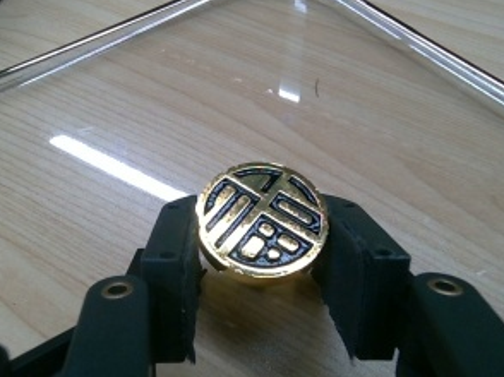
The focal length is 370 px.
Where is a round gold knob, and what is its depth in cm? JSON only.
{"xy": [259, 204], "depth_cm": 8.8}
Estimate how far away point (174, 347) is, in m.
0.071
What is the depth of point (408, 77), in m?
0.164
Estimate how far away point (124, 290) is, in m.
0.068
